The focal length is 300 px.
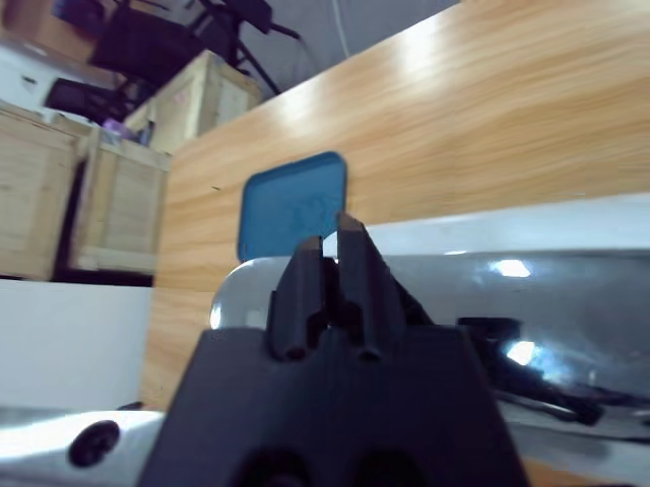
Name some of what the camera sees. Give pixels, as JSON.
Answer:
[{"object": "coffee machine", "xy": [508, 275]}]

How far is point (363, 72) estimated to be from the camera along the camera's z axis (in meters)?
0.433

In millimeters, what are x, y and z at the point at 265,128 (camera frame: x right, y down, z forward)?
(-126, -241, 562)

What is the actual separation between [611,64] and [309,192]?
0.361 metres

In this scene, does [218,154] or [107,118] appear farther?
[107,118]

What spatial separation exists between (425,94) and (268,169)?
0.898ft

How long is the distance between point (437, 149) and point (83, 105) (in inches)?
74.31

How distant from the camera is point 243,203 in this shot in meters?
0.565

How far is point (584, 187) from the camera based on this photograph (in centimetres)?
26.0

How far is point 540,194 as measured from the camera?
0.281 m

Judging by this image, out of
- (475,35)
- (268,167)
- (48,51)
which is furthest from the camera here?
(48,51)

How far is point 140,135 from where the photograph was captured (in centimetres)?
147.9

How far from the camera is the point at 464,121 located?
33.4 centimetres

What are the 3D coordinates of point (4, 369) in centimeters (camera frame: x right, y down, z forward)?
(-66.1, 22.6, 57.6)

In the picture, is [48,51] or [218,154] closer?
[218,154]

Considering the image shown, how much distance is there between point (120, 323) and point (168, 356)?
16.7 centimetres

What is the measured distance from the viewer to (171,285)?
71.6cm

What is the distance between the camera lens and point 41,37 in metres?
2.511
